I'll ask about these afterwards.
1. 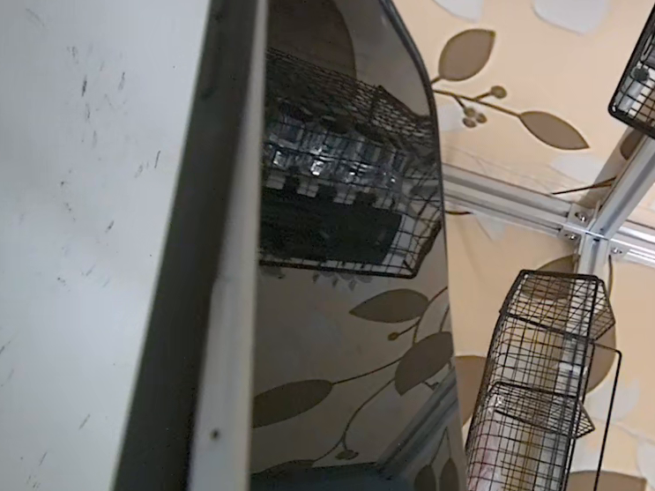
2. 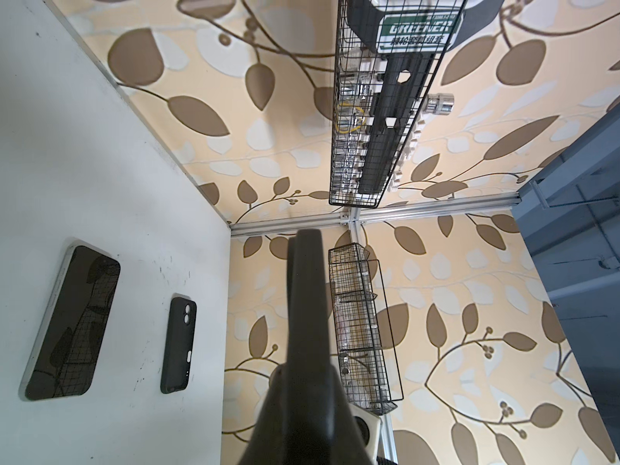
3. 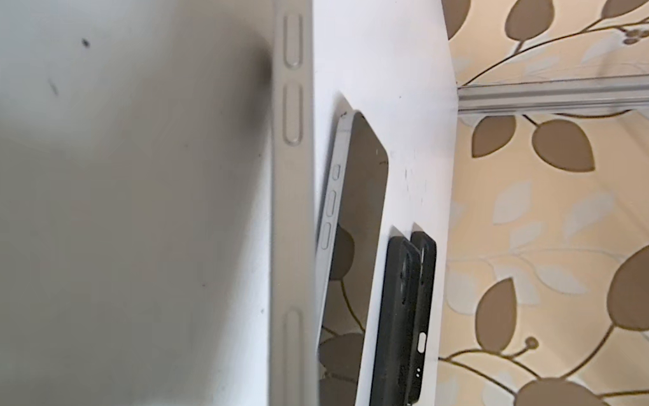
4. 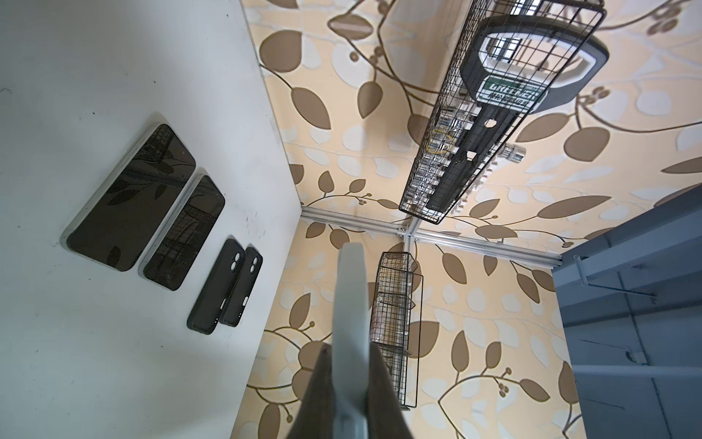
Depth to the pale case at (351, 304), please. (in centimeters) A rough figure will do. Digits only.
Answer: 8
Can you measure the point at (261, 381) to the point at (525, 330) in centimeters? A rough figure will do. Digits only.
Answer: 83
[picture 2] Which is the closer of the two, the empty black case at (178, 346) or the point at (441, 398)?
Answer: empty black case at (178, 346)
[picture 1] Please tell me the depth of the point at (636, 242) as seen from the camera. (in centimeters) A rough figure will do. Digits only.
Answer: 71
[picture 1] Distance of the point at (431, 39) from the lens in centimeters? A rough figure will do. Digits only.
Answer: 61
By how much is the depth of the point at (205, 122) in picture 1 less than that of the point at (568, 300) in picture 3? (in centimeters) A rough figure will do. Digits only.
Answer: 57
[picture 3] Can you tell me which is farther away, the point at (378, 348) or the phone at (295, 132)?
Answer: point at (378, 348)
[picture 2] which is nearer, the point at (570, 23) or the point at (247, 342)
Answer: point at (570, 23)
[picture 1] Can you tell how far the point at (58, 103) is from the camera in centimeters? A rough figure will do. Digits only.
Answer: 38
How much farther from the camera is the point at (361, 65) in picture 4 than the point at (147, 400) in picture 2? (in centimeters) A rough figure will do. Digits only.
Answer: 7
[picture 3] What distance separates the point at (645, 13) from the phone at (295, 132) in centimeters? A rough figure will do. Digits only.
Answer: 63
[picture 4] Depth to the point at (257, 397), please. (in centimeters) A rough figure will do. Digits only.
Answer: 69
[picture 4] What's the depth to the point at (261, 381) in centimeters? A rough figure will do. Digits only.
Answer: 71
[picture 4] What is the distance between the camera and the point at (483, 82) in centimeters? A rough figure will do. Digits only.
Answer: 29
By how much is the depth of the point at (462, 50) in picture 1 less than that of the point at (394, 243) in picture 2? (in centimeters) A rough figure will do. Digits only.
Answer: 24
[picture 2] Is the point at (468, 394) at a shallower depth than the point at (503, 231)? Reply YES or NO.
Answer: YES
